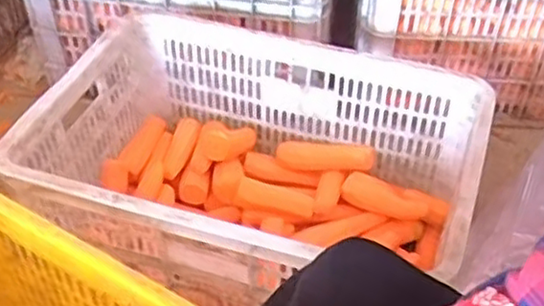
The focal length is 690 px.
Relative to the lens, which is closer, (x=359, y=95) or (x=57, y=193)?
(x=57, y=193)

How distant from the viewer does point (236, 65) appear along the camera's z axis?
39.93 inches

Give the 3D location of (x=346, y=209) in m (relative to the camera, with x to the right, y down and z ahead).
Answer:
(0.108, 0.083, 0.999)

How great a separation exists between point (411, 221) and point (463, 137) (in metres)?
0.140

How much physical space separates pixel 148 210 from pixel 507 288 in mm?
494

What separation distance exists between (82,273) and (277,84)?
43.8cm

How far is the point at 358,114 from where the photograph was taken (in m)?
0.991

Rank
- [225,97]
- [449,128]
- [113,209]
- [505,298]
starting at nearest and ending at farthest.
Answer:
[505,298] → [113,209] → [449,128] → [225,97]

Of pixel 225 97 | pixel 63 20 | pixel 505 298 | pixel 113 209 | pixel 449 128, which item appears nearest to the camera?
pixel 505 298

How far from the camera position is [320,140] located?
1047mm

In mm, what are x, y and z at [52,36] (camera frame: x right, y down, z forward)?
(-378, -200, 1214)

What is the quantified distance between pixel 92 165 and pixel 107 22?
0.301 m

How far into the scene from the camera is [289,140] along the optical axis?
41.91 inches

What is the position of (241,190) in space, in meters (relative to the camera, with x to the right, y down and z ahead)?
(-0.043, 0.054, 0.981)

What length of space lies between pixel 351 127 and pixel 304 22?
0.205 metres

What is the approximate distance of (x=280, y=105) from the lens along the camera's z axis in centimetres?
103.4

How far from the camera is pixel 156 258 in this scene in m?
0.821

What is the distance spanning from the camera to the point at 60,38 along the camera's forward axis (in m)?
1.216

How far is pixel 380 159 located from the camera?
3.382 feet

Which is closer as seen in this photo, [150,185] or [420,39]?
[150,185]

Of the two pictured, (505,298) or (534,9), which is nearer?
(505,298)

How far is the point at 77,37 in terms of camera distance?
3.967ft

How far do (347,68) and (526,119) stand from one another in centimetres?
46.2
